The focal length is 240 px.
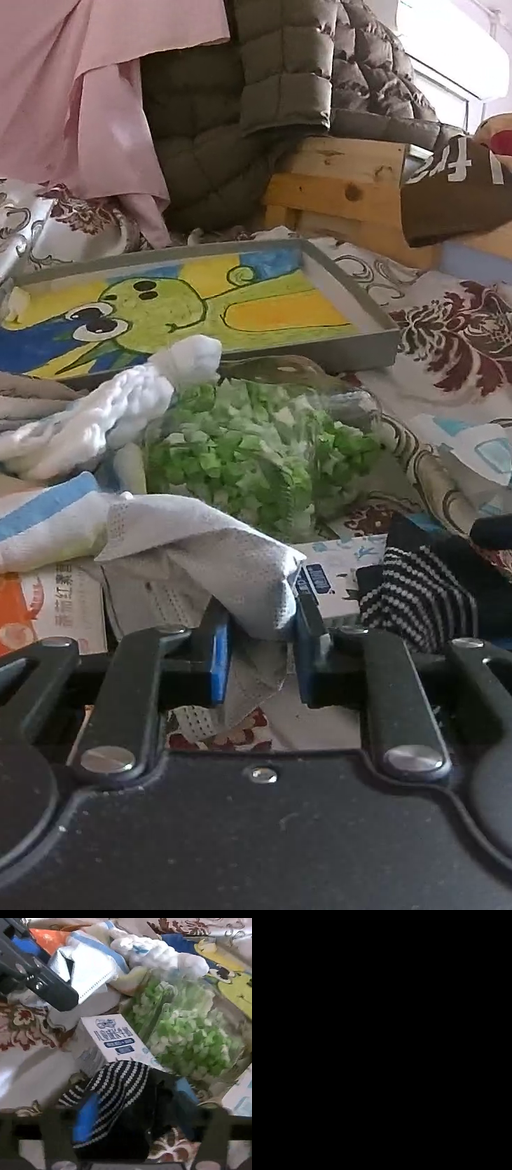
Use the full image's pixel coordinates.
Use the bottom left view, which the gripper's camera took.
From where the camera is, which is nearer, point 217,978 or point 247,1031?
point 247,1031

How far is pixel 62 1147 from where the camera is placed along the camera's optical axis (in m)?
0.065

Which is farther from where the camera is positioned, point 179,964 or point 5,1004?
point 179,964

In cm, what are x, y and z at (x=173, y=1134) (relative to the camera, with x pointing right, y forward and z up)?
(3.0, 15.0, -5.9)

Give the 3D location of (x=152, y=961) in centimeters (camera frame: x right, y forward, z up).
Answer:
(2.9, 26.3, 9.2)

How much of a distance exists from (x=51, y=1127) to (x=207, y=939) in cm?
58.8

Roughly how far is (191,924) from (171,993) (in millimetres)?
372

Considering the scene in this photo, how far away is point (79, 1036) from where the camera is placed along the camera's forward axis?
0.222 meters

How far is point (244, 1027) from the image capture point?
293mm

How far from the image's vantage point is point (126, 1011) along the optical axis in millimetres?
288

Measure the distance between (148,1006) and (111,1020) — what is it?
0.179 ft

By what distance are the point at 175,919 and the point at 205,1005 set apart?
35.8 centimetres

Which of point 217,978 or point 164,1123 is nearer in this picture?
point 164,1123

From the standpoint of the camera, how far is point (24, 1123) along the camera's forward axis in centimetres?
7.6

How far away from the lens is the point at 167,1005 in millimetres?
253

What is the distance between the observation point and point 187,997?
0.285 m

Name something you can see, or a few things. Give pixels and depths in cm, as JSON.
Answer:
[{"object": "white carton", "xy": [110, 1036], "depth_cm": 22.2}, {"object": "black-and-white striped sock", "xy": [120, 1082], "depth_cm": 15.1}]

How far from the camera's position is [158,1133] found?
0.141 m
